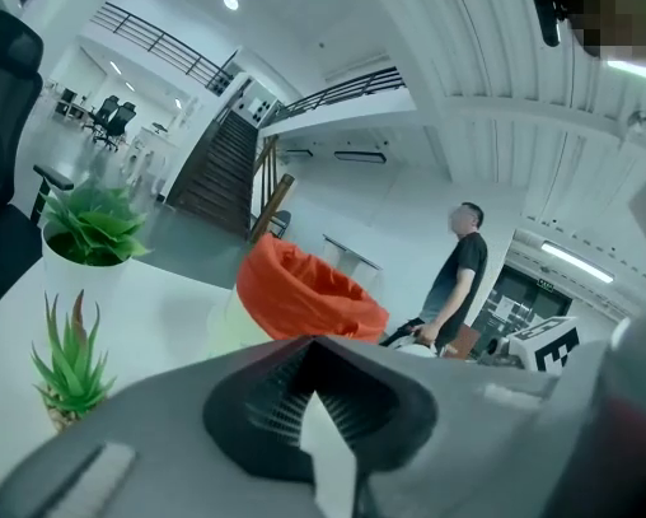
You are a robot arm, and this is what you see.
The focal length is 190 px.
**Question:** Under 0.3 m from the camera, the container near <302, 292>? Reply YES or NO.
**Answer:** YES

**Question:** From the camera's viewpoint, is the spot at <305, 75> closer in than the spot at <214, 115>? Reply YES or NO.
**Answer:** NO

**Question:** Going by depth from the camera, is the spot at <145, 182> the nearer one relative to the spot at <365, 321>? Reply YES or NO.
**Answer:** NO

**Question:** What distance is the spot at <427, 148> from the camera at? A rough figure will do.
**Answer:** 2.2 m

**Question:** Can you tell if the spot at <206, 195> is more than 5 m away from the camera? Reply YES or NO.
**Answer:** NO

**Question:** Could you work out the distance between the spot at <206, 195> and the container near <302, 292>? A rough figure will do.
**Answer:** 3.0 m

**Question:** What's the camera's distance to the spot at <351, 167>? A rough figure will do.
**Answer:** 3.3 m

